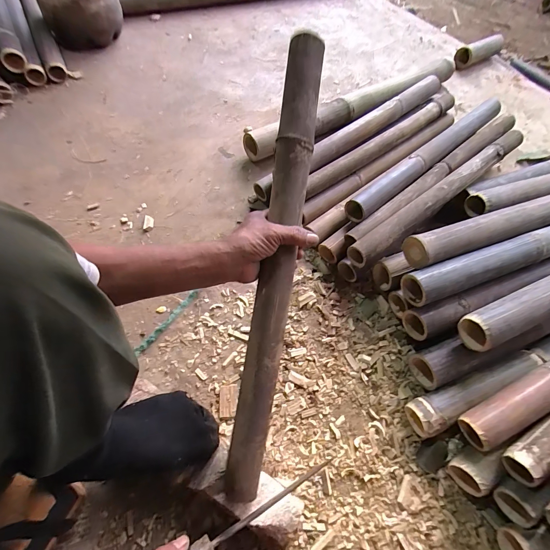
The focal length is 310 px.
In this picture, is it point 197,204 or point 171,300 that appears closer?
point 171,300

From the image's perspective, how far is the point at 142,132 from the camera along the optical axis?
881 mm

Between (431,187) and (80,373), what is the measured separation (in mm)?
764

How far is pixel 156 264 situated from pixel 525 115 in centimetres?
133.6

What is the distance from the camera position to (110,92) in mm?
984

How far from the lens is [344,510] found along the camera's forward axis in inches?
19.50

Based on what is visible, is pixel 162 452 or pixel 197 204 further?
pixel 197 204

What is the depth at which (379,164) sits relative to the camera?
825 millimetres

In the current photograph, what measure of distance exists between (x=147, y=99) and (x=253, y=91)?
0.338 metres

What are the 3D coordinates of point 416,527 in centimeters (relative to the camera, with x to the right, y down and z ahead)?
(22.3, 39.7, 48.7)

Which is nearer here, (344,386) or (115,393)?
(115,393)

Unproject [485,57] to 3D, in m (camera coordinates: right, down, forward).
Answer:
(0.808, -0.835, 1.190)

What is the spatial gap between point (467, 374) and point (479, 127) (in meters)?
0.712

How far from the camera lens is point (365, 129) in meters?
0.837

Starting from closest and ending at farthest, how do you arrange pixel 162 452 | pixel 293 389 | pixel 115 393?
pixel 115 393, pixel 162 452, pixel 293 389

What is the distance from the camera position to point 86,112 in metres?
0.896

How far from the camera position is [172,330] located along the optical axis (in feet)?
2.009

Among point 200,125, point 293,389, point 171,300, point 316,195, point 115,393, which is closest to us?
point 115,393

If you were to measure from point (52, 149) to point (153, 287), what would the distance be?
0.735 m

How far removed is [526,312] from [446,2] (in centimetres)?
237.2

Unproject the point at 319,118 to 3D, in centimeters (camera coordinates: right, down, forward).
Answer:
(12.5, -44.1, 87.3)

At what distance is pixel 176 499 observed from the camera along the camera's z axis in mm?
487

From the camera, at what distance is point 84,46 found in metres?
1.031
